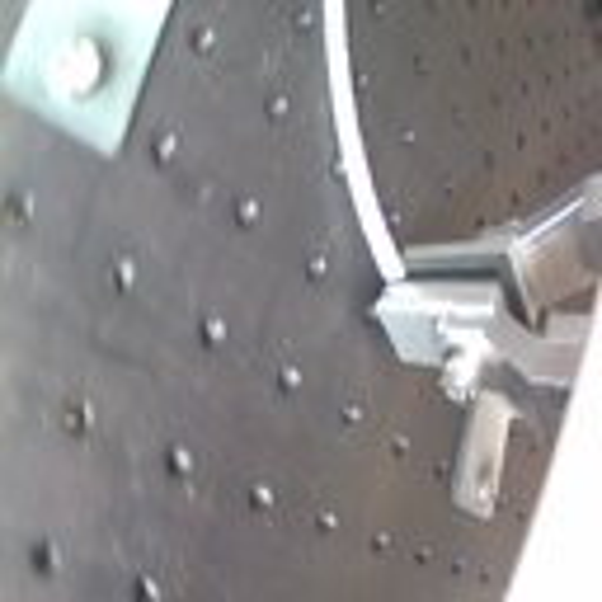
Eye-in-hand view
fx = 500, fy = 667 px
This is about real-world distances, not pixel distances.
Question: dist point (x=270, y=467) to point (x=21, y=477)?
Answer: 6.4 cm

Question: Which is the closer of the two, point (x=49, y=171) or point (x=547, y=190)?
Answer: point (x=49, y=171)

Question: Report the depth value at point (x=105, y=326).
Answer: 10.5 cm

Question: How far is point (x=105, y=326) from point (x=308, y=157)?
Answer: 6.7 cm

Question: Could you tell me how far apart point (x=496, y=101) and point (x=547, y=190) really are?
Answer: 5.6 cm

